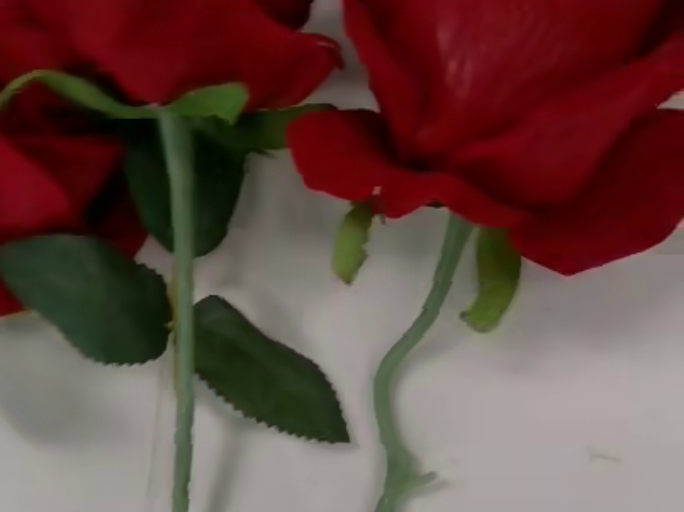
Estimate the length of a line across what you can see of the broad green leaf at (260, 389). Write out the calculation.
True size ≈ 2.4 cm
Endpoints: (243, 414), (289, 349)
Apparent size = √((289 − 243)² + (414 − 349)²) = 80 px
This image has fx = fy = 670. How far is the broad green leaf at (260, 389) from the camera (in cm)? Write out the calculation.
Distance from the camera = focal length × true size ÷ apparent size = 670 × 2.4 ÷ 80 = 20.1 cm
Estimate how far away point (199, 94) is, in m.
0.14
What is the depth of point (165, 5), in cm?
13.5
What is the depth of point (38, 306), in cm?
19.1
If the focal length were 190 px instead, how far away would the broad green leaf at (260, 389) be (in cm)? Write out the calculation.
Distance from the camera = focal length × true size ÷ apparent size = 190 × 2.4 ÷ 80 = 5.7 cm
